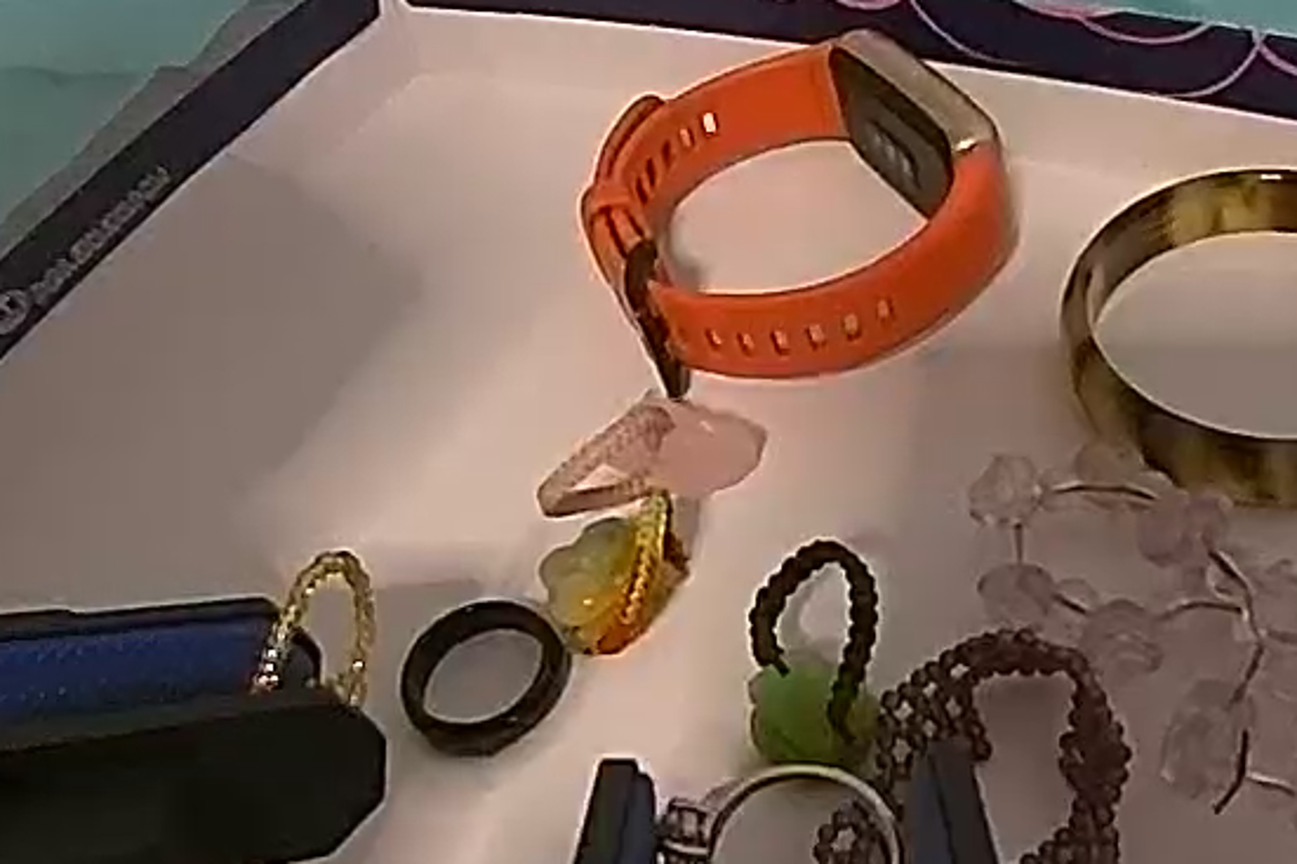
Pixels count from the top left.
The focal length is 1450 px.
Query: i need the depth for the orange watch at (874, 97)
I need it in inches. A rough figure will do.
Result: 9 in
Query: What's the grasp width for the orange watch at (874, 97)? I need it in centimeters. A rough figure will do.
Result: 6 cm
